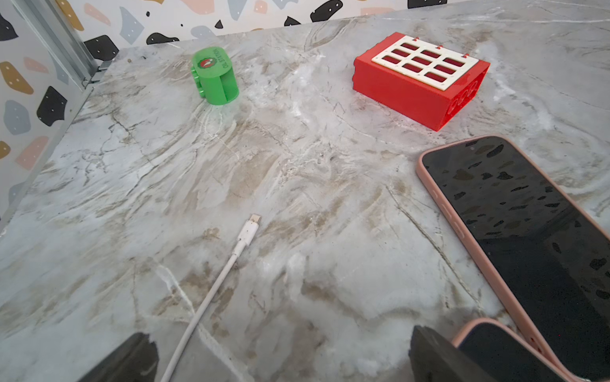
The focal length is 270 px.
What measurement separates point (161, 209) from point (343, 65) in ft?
0.804

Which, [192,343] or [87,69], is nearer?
[192,343]

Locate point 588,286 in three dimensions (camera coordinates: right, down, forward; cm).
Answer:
(15.1, 4.8, 15.7)

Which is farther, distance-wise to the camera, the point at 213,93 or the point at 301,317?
the point at 213,93

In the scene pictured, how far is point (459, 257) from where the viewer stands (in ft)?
0.583

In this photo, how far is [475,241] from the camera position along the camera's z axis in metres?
0.173

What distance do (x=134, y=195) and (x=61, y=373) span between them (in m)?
0.121

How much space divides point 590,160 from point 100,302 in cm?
36.5

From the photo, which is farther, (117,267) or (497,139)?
(497,139)

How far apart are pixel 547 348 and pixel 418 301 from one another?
58 millimetres

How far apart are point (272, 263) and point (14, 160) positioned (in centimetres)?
35.1

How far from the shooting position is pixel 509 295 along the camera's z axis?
0.155m

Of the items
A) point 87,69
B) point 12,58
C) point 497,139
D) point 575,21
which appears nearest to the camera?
point 497,139

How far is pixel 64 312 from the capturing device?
0.162 m

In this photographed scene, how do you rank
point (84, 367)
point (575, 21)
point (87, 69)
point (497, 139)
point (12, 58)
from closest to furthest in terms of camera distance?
point (84, 367), point (497, 139), point (12, 58), point (575, 21), point (87, 69)

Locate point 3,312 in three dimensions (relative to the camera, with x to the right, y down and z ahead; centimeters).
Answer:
(-20.6, 7.7, 16.2)

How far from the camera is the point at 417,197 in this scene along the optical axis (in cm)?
20.5

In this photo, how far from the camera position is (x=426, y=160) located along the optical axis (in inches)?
8.30

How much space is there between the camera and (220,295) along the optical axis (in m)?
0.167

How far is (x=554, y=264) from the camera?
0.538 feet

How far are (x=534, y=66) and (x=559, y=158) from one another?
0.410 ft

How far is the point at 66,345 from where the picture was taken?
5.94 inches

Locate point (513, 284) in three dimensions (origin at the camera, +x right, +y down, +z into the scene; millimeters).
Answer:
(114, 49, 158)
